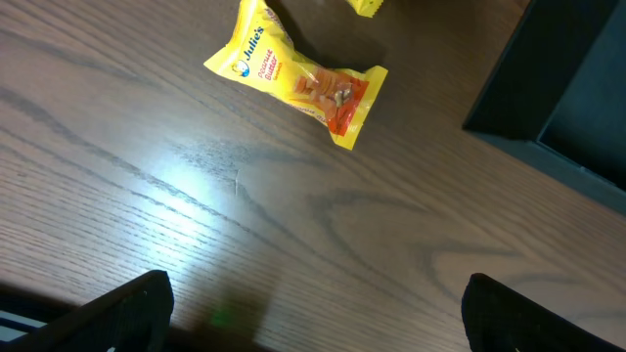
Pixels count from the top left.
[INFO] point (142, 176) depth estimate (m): 0.251
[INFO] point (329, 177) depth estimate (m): 0.270
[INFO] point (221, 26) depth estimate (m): 0.235
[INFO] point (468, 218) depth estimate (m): 0.295
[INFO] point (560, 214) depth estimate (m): 0.308
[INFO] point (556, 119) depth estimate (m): 0.284
